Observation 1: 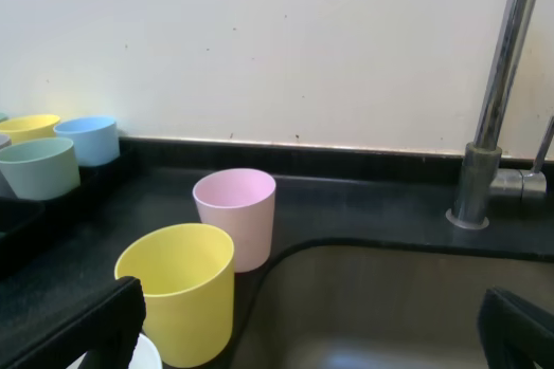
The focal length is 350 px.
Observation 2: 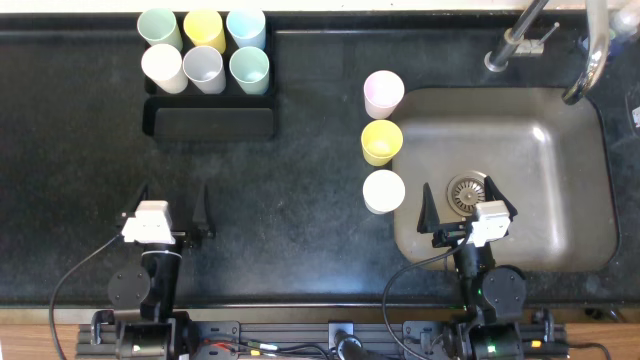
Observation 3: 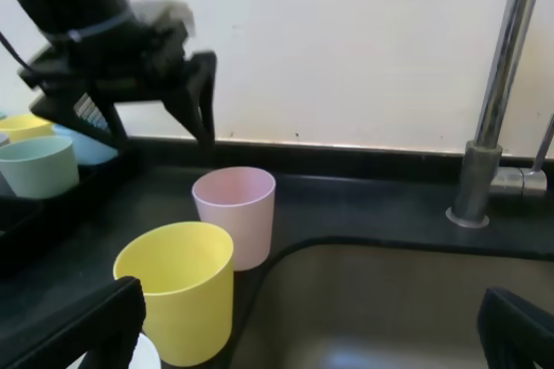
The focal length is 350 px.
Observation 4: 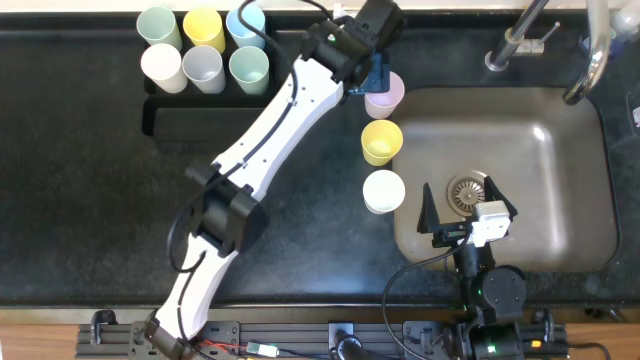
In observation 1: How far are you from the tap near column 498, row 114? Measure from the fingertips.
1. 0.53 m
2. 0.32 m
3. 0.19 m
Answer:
2
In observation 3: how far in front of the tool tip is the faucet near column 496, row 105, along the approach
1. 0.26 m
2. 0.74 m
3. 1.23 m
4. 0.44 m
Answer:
1
